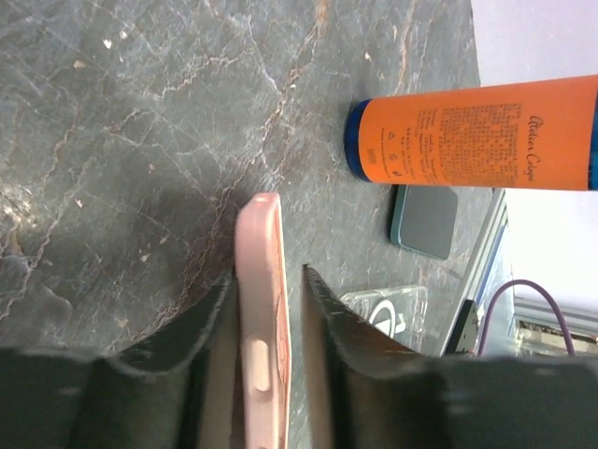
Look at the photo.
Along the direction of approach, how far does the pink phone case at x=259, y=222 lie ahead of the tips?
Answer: 1.0 cm
